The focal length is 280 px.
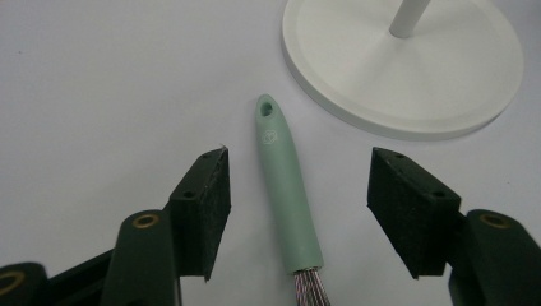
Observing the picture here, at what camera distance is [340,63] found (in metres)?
0.22

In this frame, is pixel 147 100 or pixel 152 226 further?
pixel 147 100

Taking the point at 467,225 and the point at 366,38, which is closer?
the point at 467,225

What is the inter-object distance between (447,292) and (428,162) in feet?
0.28

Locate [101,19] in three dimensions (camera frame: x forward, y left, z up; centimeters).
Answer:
(25.3, 15.5, 12.3)

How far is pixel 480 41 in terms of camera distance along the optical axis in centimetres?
24.0

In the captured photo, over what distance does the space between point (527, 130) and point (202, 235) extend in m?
0.26

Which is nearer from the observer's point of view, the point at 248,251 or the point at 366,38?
the point at 248,251

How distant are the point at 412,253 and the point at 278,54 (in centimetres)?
20.0

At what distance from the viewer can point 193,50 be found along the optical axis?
238 mm

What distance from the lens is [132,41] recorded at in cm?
24.2

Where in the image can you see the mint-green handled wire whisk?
(287, 196)

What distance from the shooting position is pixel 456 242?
0.07 metres

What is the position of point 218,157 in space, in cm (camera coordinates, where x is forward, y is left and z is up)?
(9.3, 1.7, -0.2)

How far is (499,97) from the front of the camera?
0.701ft

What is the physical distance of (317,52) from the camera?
0.744 ft

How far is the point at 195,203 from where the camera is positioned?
0.226ft

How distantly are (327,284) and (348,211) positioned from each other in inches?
1.87
